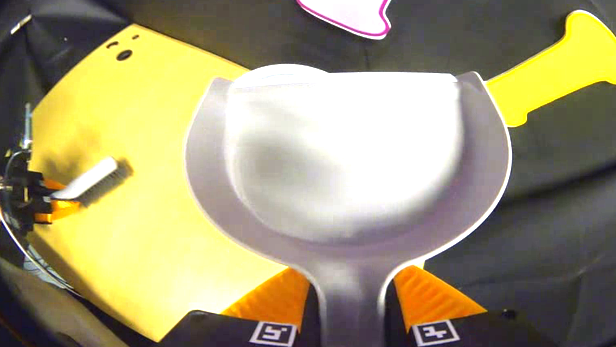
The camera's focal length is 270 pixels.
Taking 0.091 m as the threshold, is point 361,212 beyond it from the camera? yep
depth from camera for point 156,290 0.361 m
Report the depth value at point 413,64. 0.347 m
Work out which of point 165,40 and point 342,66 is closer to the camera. point 342,66
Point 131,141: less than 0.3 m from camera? nope
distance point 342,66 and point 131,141 0.482 m
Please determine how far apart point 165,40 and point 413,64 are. 0.658 m
